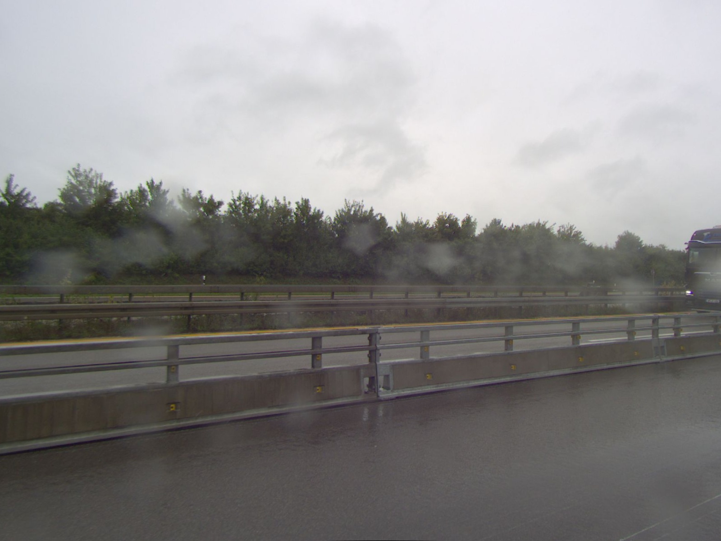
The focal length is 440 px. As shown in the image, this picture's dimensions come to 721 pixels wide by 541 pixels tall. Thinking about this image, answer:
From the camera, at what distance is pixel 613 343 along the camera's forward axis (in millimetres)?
7482

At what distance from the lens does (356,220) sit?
42.7 m

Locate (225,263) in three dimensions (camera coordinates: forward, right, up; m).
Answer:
(36.37, -10.84, 0.50)

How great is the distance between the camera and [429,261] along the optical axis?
150 ft

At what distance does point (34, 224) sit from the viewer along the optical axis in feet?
103

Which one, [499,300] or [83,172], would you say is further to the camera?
[83,172]

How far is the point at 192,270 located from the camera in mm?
35872

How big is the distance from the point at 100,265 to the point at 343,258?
1903 centimetres

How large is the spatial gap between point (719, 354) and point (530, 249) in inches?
1782

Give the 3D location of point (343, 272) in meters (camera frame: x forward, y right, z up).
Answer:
(41.71, -1.53, -0.21)

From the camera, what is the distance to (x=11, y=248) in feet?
100

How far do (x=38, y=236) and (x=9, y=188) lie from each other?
14.8ft

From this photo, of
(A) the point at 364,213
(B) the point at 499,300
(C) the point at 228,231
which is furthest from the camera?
(A) the point at 364,213

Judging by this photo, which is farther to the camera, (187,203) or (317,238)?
(317,238)

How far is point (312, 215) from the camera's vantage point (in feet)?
132

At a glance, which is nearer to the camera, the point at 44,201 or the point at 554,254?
the point at 44,201

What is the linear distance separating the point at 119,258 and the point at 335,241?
705 inches

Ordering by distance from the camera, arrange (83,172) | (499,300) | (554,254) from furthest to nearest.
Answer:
(554,254), (83,172), (499,300)

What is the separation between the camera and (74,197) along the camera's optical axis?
3308 centimetres

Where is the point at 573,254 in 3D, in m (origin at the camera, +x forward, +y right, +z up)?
(56.61, 27.90, 2.04)

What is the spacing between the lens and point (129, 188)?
35.6 metres

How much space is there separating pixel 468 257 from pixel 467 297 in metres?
34.0

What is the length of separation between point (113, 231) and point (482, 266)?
115ft
